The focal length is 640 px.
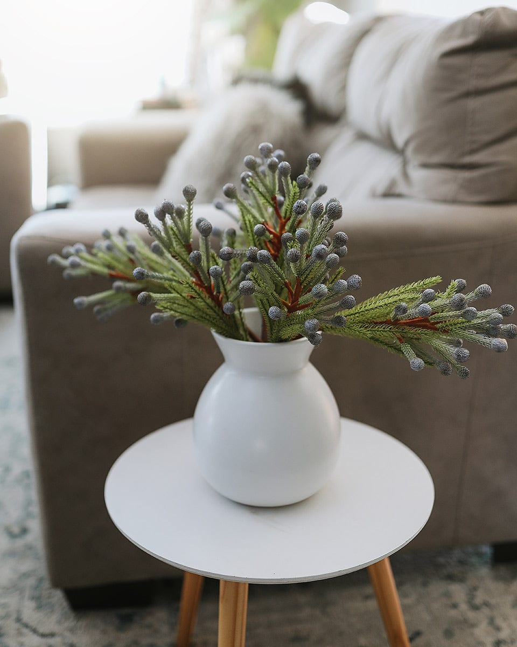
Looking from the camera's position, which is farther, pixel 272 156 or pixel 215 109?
pixel 215 109

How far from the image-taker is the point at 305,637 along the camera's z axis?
1001 millimetres

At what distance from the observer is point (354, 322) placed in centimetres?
65

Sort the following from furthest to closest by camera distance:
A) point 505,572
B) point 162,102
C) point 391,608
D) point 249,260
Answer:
point 162,102 → point 505,572 → point 391,608 → point 249,260

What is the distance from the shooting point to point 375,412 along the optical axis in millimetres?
1029

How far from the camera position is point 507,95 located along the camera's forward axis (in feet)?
3.22

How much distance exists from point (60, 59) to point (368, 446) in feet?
11.9

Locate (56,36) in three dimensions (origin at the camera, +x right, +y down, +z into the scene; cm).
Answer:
(-117, -167, 371)

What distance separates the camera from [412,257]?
0.95 m

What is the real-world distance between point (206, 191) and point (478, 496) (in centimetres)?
100

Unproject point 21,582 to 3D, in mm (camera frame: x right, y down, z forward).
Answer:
(-416, 453, 1119)

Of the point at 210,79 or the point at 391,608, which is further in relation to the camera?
the point at 210,79

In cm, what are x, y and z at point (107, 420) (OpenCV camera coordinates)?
(-23, 15, 97)

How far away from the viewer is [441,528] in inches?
43.4

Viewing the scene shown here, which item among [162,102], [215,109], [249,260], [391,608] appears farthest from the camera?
[162,102]

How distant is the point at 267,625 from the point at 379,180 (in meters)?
0.82

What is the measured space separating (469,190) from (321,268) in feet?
1.73

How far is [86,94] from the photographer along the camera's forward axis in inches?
152

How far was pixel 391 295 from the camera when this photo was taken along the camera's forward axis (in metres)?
0.65

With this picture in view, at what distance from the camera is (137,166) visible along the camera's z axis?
7.90ft

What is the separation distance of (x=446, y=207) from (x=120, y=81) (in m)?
3.34

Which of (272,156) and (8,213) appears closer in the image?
(272,156)

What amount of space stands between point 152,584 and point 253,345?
0.60 m
